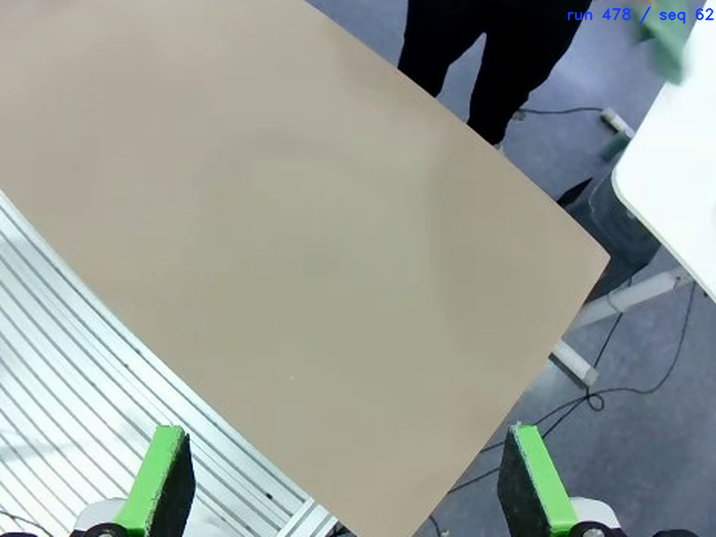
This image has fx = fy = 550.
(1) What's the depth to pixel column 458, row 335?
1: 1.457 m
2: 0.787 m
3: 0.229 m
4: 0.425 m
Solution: 2
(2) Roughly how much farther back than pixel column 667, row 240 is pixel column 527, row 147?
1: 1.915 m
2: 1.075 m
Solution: 2
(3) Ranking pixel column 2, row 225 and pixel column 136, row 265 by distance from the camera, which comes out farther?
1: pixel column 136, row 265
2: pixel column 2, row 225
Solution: 2
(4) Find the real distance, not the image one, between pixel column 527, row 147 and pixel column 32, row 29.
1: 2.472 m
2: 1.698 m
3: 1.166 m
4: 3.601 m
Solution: 2
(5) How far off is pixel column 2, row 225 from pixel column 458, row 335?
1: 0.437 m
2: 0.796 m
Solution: 2
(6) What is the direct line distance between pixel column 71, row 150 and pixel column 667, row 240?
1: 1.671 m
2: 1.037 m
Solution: 2
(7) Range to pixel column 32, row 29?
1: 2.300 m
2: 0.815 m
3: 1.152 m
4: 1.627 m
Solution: 2
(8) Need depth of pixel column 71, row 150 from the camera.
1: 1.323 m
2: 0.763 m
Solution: 2
